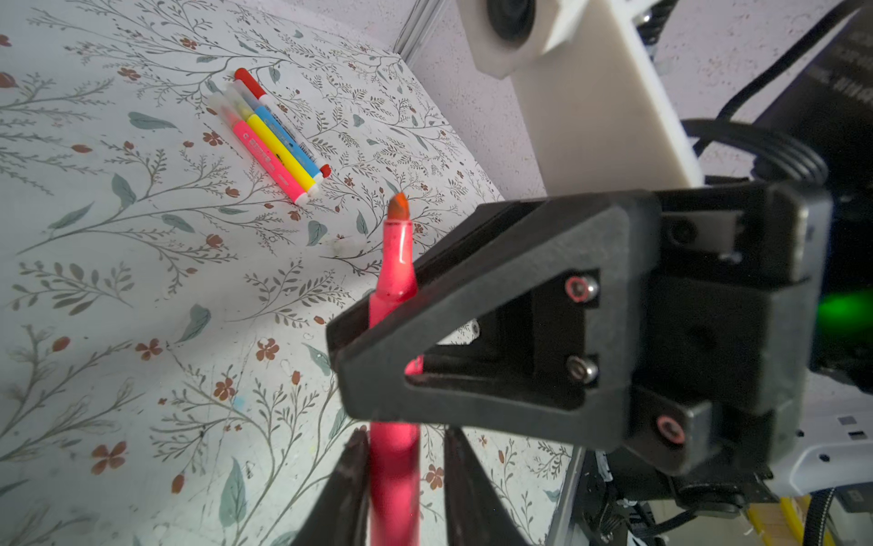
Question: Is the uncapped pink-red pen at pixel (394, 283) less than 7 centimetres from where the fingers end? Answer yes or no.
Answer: Yes.

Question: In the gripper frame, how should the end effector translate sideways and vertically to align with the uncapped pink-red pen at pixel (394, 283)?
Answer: Left 0.4 centimetres / up 4.6 centimetres.

